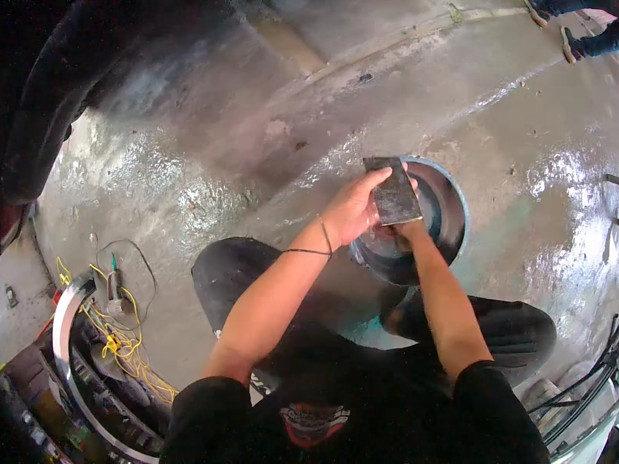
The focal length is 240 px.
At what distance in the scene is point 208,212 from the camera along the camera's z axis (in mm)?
695

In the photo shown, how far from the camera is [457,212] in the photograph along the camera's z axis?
439 millimetres

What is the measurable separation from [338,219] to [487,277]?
0.75m

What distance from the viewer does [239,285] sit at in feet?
1.18

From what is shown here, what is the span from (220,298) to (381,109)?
0.62 m

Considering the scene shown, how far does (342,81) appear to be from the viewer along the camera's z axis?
0.61m

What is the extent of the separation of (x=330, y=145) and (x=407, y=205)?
0.36 meters

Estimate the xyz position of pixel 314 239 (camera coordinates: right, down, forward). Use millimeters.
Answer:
(7, 11, 350)

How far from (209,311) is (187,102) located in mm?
681

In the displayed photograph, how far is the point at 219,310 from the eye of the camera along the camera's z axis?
0.36 m

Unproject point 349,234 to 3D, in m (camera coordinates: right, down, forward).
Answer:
(0.061, 0.003, 0.362)

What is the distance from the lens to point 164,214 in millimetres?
722

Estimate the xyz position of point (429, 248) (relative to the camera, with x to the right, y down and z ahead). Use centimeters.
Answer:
(23.9, 3.2, 43.2)

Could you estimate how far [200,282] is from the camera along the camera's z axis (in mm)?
370

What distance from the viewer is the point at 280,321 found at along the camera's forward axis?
32.7 centimetres

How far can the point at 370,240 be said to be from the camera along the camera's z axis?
58.7 cm
